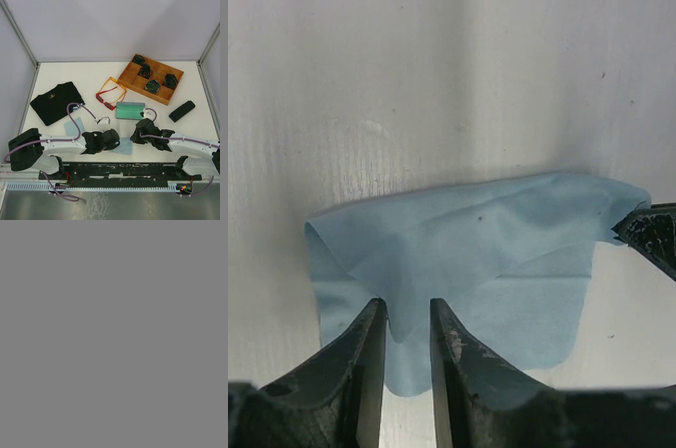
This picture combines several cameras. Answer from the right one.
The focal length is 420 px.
Q1. Would the tool's pointing direction hit within 2 centimeters of the light blue cloth near (480, 256)? Reply YES or NO.
A1. NO

